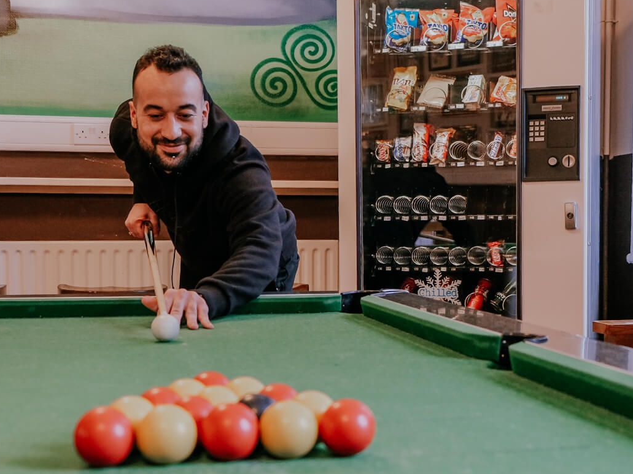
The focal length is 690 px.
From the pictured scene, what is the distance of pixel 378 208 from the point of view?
371 centimetres

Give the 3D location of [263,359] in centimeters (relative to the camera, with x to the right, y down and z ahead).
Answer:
(-10, 24, 136)

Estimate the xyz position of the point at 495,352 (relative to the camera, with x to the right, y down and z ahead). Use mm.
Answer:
(332, 215, 1273)

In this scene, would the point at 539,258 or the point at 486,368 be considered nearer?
the point at 486,368

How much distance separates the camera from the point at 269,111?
161 inches

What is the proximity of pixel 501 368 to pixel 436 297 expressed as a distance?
2515 millimetres

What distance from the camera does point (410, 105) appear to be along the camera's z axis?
146 inches

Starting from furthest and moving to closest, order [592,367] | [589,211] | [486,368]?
[589,211]
[486,368]
[592,367]

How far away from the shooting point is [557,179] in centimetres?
326

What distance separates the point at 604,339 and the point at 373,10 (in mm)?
2367

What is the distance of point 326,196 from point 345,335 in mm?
2510

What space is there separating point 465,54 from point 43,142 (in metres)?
2.33

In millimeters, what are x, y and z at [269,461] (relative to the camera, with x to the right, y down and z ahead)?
(-53, 252, 779)

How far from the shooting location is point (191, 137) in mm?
2359

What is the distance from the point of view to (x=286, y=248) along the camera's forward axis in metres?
2.75

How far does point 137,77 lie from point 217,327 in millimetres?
977

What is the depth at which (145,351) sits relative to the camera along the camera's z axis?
1.44 meters

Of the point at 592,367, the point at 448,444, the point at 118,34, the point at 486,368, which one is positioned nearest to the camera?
the point at 448,444

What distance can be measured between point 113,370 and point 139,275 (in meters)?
2.70

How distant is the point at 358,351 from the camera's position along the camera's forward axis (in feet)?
4.68

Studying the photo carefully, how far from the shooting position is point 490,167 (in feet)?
12.0

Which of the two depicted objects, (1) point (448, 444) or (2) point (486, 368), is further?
(2) point (486, 368)

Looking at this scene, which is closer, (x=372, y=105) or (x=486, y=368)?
(x=486, y=368)
